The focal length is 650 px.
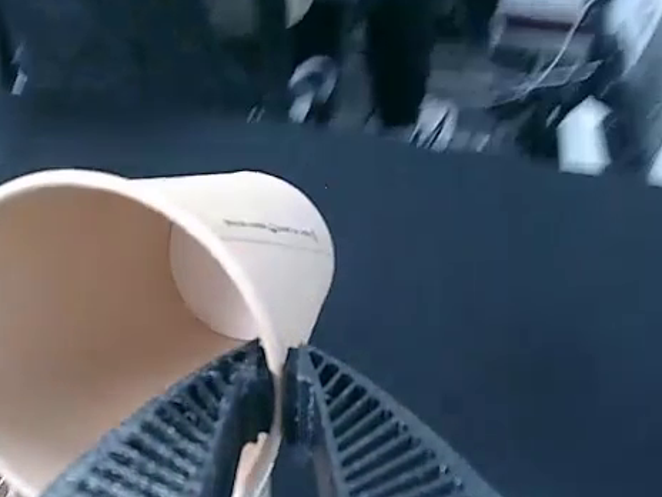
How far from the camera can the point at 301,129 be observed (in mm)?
513

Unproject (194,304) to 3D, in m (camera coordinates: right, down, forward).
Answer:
(-0.045, 0.019, 0.214)

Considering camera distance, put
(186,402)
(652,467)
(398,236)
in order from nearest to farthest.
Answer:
(186,402), (652,467), (398,236)

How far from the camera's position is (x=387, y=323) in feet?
1.397

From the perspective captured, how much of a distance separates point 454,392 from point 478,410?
0.058 feet

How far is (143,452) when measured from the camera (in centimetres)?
9.6

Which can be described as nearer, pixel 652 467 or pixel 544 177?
pixel 652 467

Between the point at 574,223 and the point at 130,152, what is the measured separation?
335 millimetres

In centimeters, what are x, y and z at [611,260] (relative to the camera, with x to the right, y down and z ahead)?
(19.2, 0.8, 45.0)

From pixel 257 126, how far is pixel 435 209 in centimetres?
15.7

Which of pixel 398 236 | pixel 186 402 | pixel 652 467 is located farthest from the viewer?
pixel 398 236

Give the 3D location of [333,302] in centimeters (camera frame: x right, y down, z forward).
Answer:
(0.1, 3.6, 43.3)

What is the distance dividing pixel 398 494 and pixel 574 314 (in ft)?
1.214

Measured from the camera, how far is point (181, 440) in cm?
9.9

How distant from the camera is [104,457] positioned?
0.093 meters

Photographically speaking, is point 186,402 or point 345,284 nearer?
point 186,402

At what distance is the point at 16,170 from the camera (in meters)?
0.492

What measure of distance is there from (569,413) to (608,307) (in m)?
0.080

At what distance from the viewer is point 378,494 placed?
0.091 m

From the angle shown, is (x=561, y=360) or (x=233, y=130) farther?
(x=233, y=130)

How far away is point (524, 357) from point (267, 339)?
1.053 ft

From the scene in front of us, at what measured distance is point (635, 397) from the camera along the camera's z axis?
40.0cm

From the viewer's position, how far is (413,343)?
41.9cm
